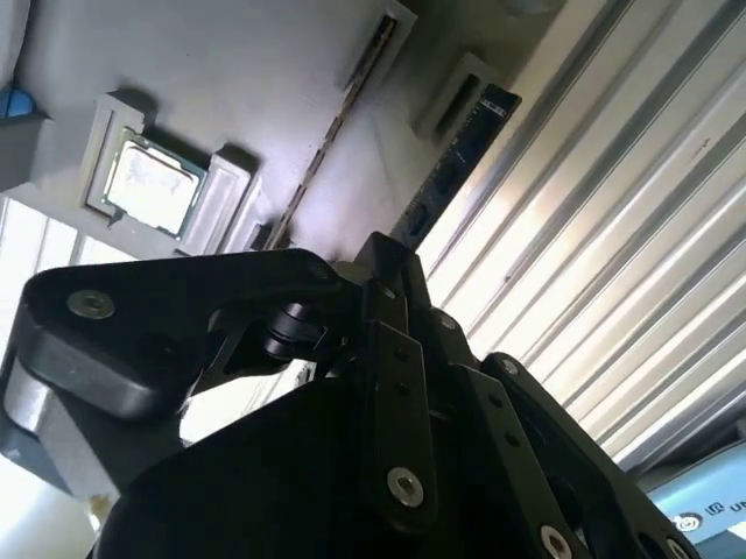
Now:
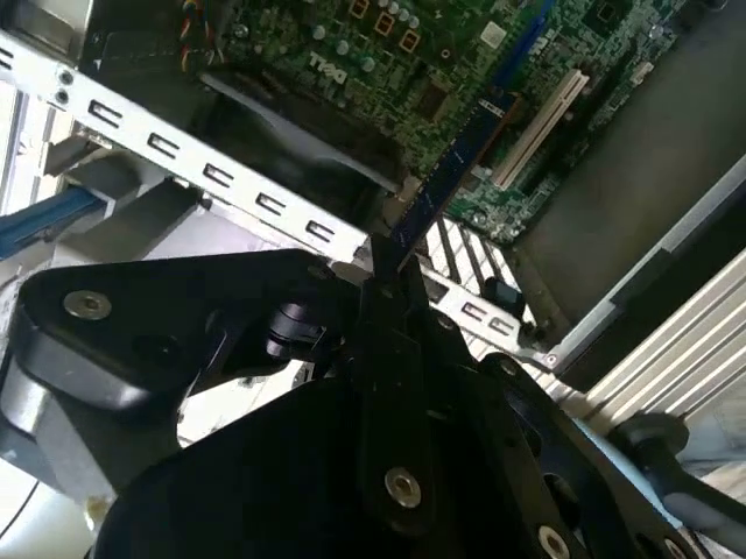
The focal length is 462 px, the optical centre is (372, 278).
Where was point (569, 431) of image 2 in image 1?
on the gripper
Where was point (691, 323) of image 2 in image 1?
out of view
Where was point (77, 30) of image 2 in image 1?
out of view
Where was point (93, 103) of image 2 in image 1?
out of view
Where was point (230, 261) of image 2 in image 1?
on the gripper
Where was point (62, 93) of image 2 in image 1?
out of view
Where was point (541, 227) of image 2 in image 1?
out of view
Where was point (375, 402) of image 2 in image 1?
on the gripper
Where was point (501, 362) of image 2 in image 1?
on the gripper
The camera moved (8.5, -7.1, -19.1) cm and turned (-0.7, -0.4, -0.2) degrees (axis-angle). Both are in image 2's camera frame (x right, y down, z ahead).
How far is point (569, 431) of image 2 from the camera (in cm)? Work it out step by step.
Match in image 1: it moves with the camera, so can't triangulate
Estimated depth: about 9.8 cm
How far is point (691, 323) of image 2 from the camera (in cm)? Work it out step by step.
Match in image 1: out of view, so can't triangulate
Estimated depth: about 40.5 cm
